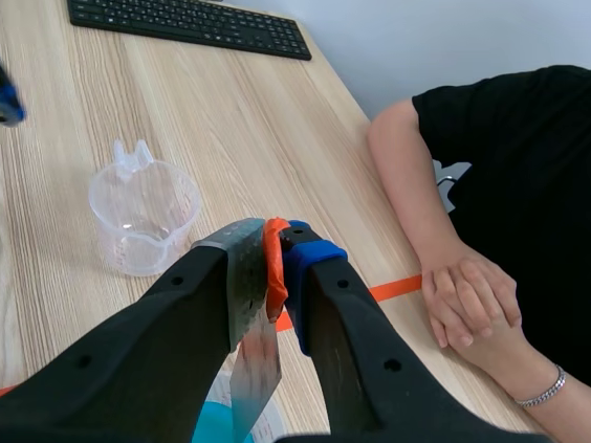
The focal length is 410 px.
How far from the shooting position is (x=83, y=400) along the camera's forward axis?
0.057 meters

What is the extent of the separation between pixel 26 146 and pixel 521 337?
603 mm

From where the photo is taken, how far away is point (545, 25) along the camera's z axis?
2.341 ft

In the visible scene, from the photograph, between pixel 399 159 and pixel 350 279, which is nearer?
pixel 350 279

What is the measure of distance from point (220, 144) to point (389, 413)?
0.547 m

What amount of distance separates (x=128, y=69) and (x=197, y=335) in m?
0.603

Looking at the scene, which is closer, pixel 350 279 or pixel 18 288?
pixel 350 279

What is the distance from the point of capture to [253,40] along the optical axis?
75.3 centimetres

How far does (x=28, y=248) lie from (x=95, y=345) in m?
0.389

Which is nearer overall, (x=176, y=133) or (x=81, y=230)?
(x=81, y=230)

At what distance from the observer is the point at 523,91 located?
1.848ft

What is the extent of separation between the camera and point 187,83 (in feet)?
2.059

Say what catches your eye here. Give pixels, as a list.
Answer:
- plate [271, 429]

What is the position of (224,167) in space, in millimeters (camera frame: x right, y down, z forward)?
(-93, -72, 550)

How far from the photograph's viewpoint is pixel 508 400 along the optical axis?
0.484 m

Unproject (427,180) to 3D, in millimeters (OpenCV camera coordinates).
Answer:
(194, -60, 598)

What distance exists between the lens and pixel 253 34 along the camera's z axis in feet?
2.509

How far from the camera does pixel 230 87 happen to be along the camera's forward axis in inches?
26.07
